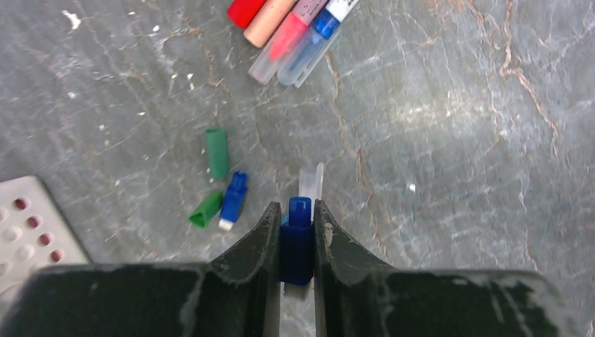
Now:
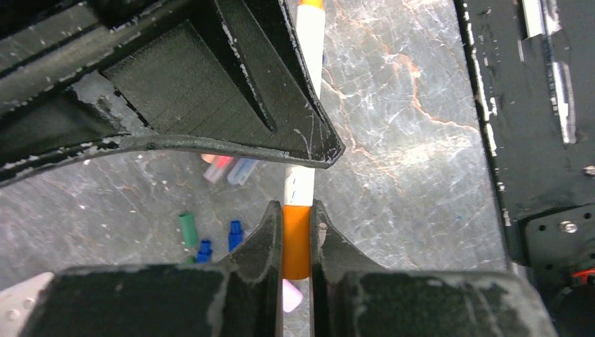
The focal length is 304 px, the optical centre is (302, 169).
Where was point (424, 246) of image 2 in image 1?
[559, 239]
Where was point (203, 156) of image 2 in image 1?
[255, 41]
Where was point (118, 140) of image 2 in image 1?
moved
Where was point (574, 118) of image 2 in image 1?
out of view
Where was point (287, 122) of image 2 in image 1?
moved
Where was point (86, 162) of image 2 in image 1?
[76, 25]
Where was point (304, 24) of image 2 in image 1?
out of view
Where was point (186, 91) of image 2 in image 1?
out of view
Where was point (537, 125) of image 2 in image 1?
out of view
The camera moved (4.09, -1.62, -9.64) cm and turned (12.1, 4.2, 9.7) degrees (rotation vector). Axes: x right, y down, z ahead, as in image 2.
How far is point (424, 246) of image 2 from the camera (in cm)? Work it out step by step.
Match in image 1: (559, 239)
Lens distortion: small
Without the rotation = (559, 239) rotated by (-12.1, -4.2, -9.7) degrees = (549, 260)
Disparity in x = 549 − 424 = 125 px
Pixels from centre = 549 − 302 = 247 px
Depth = (focal length × move right − pixels from centre × move ahead) / disparity = (304 × 4.09 − 247 × (-9.64)) / 125 = (1243.36 − (-2381.08)) / 125 = 3624.44 / 125 = 29.0 cm
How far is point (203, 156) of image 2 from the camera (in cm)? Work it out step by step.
Match in image 1: (255, 41)
Lens distortion: small
Without the rotation = (255, 41) rotated by (-12.1, -4.2, -9.7) degrees = (221, 121)
Disparity in y = 121 − 156 = -35 px
Pixels from centre = 121 − 169 = -48 px
Depth = (focal length × move down − pixels from centre × move ahead) / disparity = (304 × (-1.62) − (-48) × (-9.64)) / (-35) = (-492.48 − 462.72) / (-35) = -955.2 / (-35) = 27.3 cm
